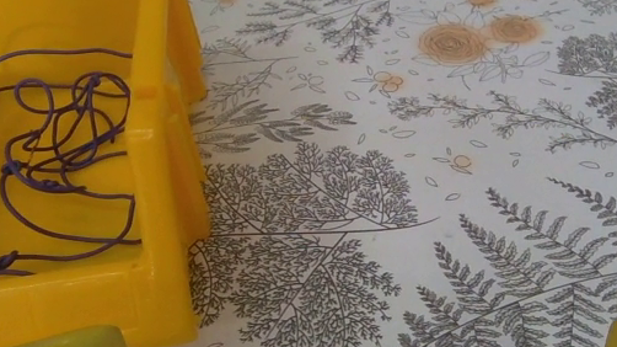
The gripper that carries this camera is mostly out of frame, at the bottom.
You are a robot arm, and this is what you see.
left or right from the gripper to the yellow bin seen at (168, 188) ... left
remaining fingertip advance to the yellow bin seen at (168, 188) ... 5.4 centimetres
